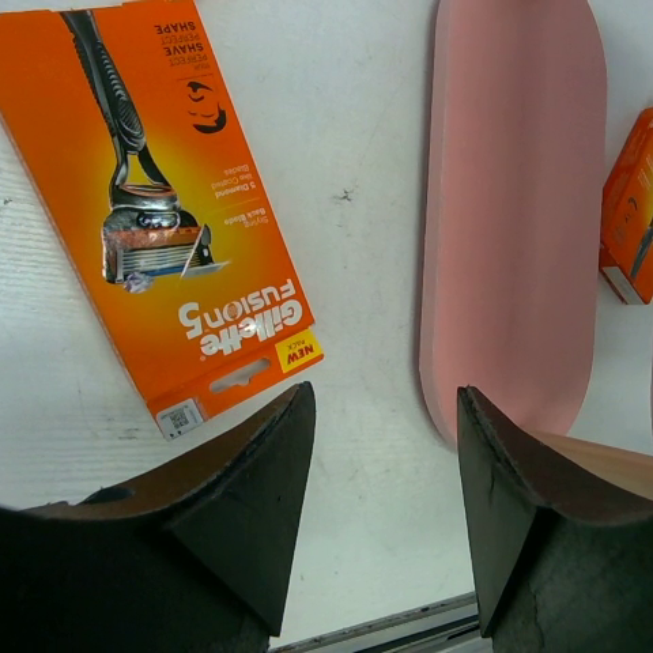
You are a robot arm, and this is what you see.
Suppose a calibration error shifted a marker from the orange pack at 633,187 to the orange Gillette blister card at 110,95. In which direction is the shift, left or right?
left
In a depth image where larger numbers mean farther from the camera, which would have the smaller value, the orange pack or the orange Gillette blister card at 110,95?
the orange Gillette blister card
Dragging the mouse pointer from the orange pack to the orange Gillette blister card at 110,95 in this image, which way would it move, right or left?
left
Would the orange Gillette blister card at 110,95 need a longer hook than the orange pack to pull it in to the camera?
no
